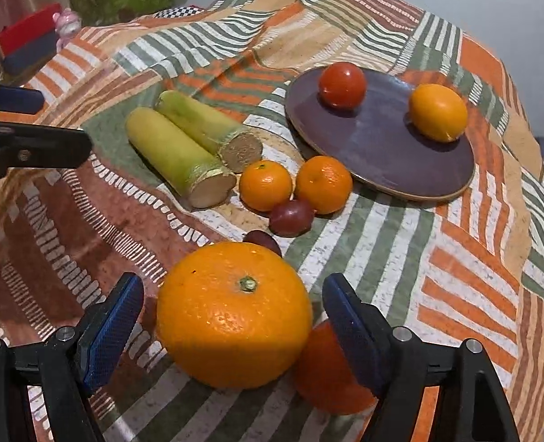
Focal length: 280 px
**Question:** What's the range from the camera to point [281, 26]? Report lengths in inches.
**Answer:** Roughly 12.7 in.

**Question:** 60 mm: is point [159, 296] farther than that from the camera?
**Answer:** Yes.

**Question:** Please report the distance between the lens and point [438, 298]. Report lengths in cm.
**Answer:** Roughly 14.9 cm.

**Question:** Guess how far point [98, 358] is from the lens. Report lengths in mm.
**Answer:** Roughly 61 mm.

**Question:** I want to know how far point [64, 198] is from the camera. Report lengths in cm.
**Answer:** Roughly 15.6 cm.

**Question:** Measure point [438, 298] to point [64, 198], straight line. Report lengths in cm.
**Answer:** Roughly 26.2 cm.

